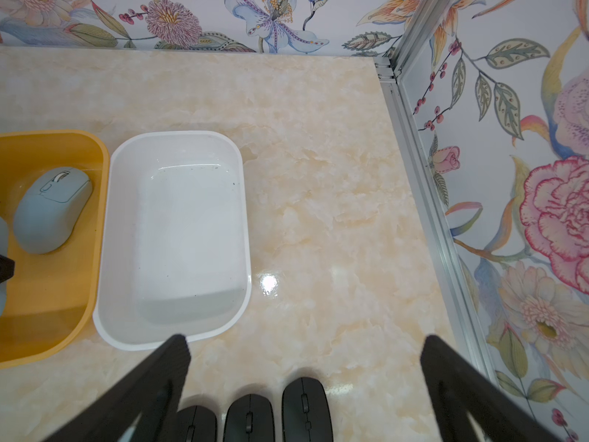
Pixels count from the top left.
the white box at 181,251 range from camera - 357 mm
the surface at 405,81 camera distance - 557 mm
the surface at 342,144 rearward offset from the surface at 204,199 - 63 mm
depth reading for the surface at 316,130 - 448 mm
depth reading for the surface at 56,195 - 329 mm
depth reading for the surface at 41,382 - 300 mm
